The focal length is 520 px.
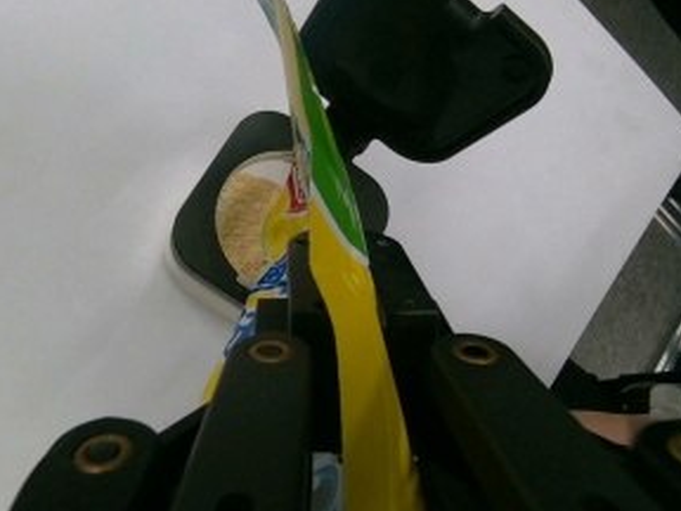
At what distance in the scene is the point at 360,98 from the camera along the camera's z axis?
7.66 inches

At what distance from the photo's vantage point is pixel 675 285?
1.381 metres

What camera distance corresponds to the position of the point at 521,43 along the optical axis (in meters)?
0.153

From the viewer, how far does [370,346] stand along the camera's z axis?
3.27 inches

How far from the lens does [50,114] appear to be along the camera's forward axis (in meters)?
0.244

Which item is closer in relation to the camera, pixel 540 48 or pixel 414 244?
pixel 540 48

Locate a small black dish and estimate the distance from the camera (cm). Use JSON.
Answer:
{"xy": [249, 218], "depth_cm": 20.4}

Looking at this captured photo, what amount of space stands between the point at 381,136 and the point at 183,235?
0.087 m

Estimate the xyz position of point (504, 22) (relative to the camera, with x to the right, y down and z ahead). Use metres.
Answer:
(0.046, -0.065, 0.150)

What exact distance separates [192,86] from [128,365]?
0.152 m

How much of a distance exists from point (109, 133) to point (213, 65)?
6.9cm

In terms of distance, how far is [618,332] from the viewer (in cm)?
130.1

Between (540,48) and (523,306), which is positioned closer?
(540,48)

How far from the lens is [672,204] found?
1390 millimetres

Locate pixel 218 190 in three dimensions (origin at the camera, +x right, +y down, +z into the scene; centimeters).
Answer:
(-4.6, -2.5, 19.2)

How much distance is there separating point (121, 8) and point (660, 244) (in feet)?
4.732

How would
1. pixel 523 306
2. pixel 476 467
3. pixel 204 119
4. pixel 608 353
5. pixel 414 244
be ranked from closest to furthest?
1. pixel 476 467
2. pixel 204 119
3. pixel 414 244
4. pixel 523 306
5. pixel 608 353

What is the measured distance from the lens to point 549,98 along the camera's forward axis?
366mm
